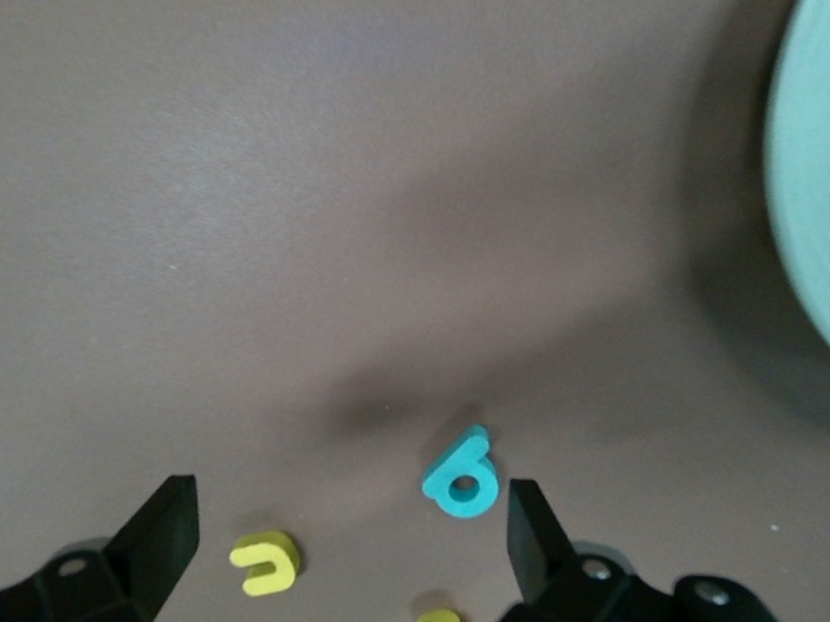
The blue plate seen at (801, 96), left of the hand or right of it?
A. right
B. left
A. right
Up or down in the image to point at the blue plate?
A. up
B. down
A. up
